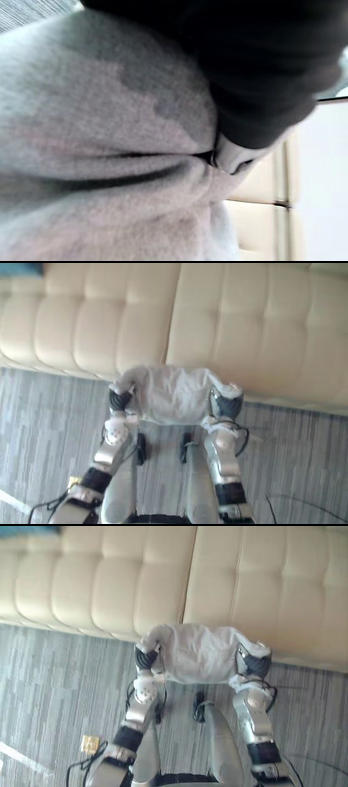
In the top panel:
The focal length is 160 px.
By how much does the camera's distance to the point at (290, 241) exceed its distance to the cushion cloth seen at (98, 136) (m)? A rough figure will do.

0.73 m

closer to camera: the point at (272, 240) or the point at (75, 184)?

The point at (75, 184)

Find the distance between the cushion cloth seen at (98, 136) and the point at (263, 110). (in m) A rough figure will do.

0.07 m

